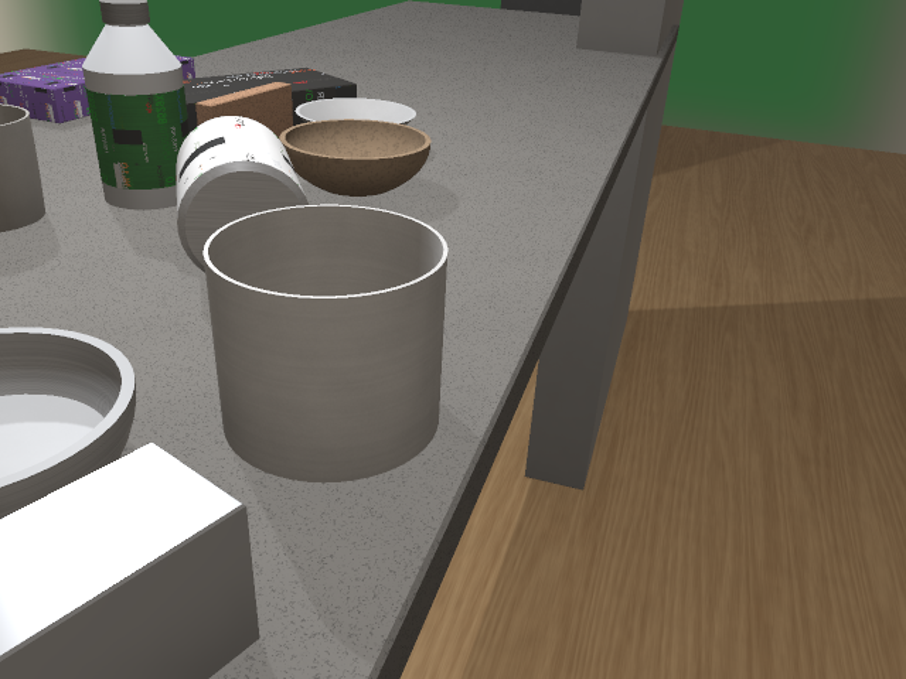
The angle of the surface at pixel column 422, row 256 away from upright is 0°.
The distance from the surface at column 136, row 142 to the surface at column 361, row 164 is 0.153 m.
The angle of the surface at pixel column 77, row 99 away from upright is 0°.
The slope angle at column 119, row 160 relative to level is 90°.
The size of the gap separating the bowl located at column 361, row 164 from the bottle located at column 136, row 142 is 0.065 m.
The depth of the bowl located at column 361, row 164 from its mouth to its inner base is 0.029 m.
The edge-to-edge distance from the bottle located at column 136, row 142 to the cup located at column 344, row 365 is 0.244 m.
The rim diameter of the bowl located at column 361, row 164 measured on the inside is 0.109 m.
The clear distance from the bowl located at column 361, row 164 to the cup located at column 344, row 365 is 0.218 m.
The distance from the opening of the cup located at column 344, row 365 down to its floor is 0.075 m.
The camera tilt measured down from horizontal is 29°.
